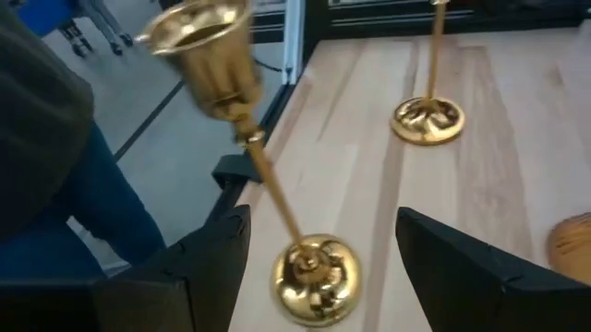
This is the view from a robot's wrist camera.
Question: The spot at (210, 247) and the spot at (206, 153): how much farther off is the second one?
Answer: 1465 millimetres

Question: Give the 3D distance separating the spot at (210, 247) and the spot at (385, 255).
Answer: 179 millimetres

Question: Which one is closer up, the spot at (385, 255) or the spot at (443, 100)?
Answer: the spot at (385, 255)

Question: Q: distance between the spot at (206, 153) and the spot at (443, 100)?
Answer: 1385 millimetres

